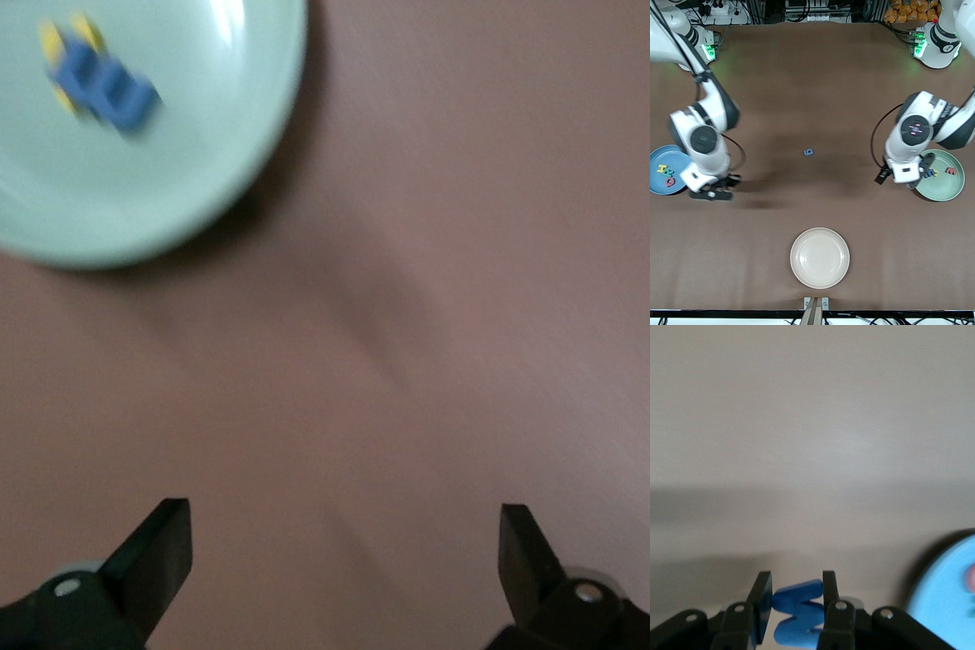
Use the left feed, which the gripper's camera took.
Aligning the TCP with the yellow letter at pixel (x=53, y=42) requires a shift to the left.
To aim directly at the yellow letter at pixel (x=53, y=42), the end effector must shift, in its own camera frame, up.
